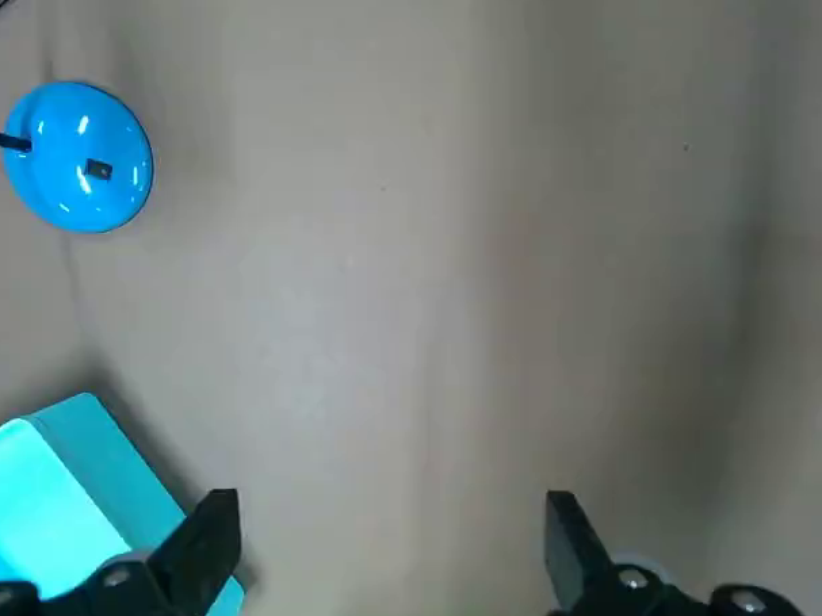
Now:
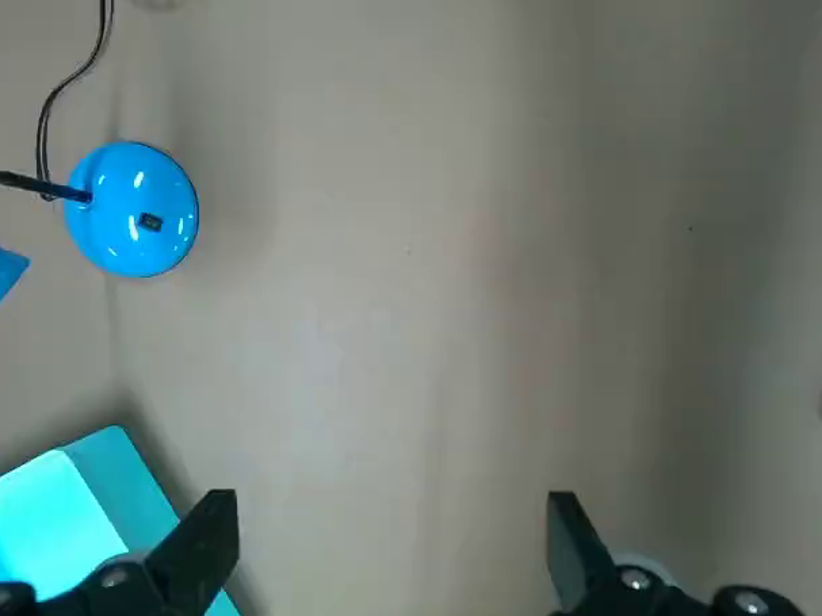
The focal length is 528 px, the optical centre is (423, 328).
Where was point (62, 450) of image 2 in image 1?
[28, 419]
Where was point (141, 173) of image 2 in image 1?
[85, 118]
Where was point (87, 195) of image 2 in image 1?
[26, 143]
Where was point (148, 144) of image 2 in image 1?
[90, 84]
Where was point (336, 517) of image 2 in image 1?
[325, 476]
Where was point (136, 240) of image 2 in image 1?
[88, 193]
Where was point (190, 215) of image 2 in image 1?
[143, 163]
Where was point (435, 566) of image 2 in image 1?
[430, 520]
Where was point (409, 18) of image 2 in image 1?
out of view
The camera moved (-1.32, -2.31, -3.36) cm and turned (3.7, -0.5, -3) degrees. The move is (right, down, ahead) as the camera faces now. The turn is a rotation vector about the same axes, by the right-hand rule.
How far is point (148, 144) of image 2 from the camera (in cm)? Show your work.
Match in image 1: (90, 84)
Lens distortion: small
With the camera's turn undone = (90, 84) rotated by (-3.7, 0.5, 3) degrees = (117, 109)
Disparity in y = 109 - 144 = -35 px
Pixels from centre = 109 - 328 = -219 px
Depth = (focal length · move down - pixels from centre · move ahead) / disparity = (528 · (-2.31) - (-219) · (-3.36)) / (-35) = (-1219.68 - 735.84) / (-35) = -1955.52 / (-35) = 55.9 cm
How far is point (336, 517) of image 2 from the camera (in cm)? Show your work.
Match in image 1: (325, 476)
Lens distortion: small
With the camera's turn undone = (325, 476) rotated by (-3.7, 0.5, 3) degrees = (319, 508)
Disparity in x = 319 - 336 = -17 px
Pixels from centre = 319 - 423 = -104 px
Depth = (focal length · move right - pixels from centre · move ahead) / disparity = (528 · (-1.32) - (-104) · (-3.36)) / (-17) = (-696.96 - 349.44) / (-17) = -1046.4 / (-17) = 61.6 cm
